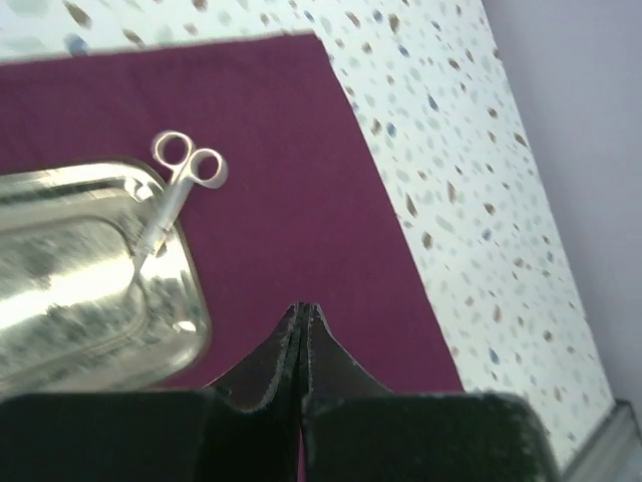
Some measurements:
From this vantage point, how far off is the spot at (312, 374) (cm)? The spot at (312, 374) sits about 8 cm away.
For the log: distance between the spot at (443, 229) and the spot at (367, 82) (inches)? Close to 8 in.
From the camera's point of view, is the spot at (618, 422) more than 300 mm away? Yes
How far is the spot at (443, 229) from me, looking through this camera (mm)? Roughly 473 mm.
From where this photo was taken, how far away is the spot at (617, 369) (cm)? Roughly 62 cm from the viewpoint.
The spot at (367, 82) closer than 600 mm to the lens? Yes
